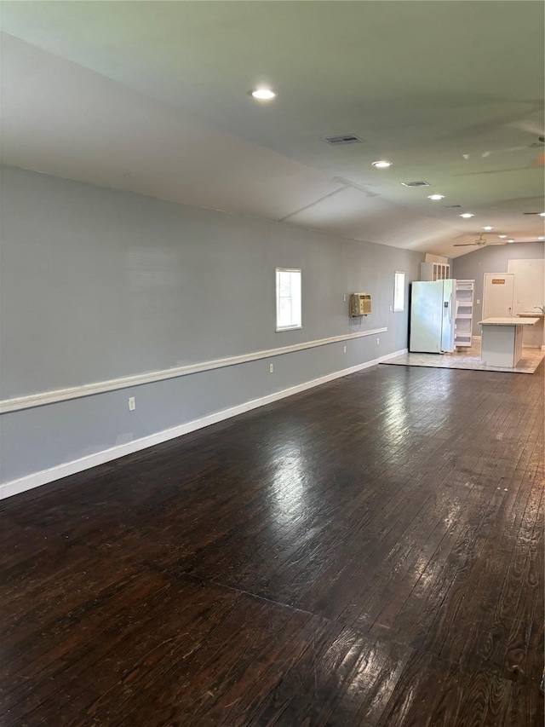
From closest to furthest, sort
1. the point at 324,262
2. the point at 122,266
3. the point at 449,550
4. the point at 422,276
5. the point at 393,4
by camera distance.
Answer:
the point at 393,4
the point at 449,550
the point at 122,266
the point at 324,262
the point at 422,276

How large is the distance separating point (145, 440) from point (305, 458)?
5.02 ft

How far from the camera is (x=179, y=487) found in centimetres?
374

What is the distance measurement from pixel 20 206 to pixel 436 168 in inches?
146

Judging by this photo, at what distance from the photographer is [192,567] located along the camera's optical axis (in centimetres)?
263

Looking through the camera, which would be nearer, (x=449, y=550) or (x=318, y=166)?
(x=449, y=550)

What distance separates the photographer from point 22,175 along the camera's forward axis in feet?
11.4

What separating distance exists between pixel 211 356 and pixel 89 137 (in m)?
2.60

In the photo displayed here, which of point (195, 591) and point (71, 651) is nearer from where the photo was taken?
point (71, 651)

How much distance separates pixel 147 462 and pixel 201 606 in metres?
2.12

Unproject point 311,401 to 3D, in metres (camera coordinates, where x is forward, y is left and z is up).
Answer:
(6.63, -0.52, -0.51)

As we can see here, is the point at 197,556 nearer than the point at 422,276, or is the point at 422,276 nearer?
the point at 197,556

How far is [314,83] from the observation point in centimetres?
273

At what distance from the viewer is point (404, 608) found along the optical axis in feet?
7.47

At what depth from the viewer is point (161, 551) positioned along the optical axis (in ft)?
9.21

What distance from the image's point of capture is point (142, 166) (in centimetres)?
389

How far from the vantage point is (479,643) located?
2.05 metres

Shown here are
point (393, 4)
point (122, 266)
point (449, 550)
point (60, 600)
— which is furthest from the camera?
point (122, 266)

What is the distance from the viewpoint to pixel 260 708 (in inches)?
67.9

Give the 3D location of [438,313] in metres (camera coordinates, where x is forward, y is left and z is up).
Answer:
(10.93, -3.70, 1.12)

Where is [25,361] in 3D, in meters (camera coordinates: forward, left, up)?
(3.58, 1.81, 0.01)

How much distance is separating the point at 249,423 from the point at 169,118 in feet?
10.6

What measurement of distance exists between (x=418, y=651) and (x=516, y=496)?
1909 millimetres
